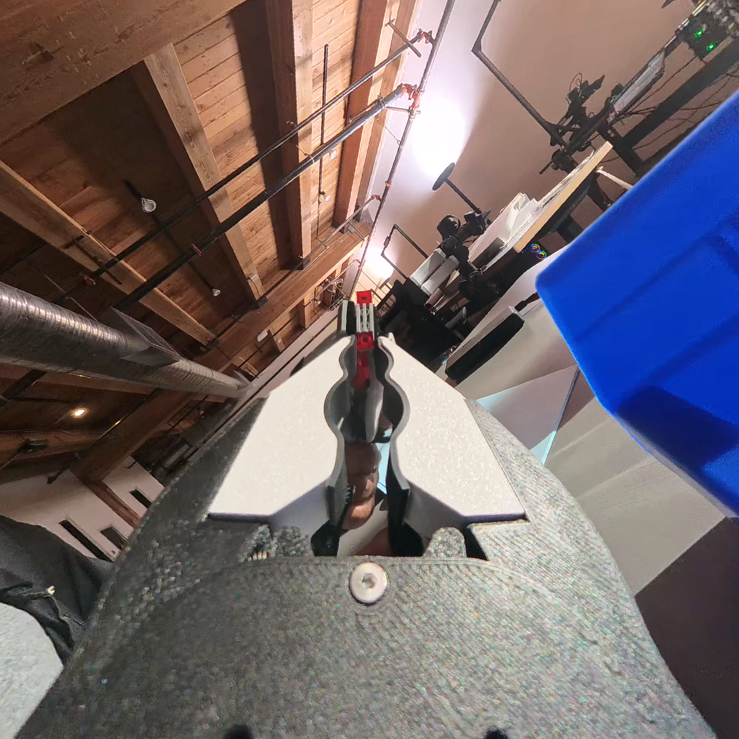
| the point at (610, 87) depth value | 2.608 metres |
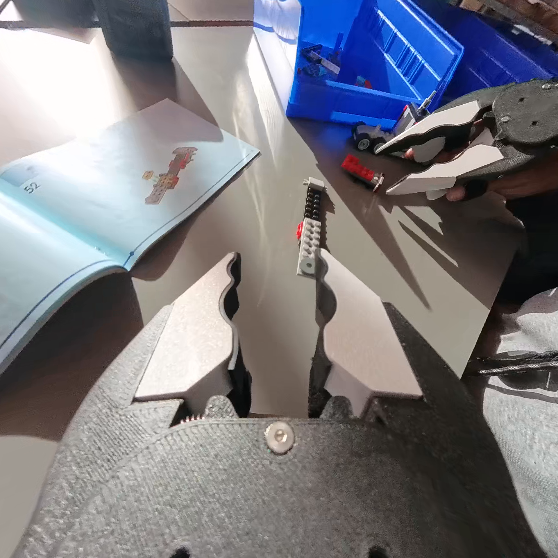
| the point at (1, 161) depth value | 0.185 metres |
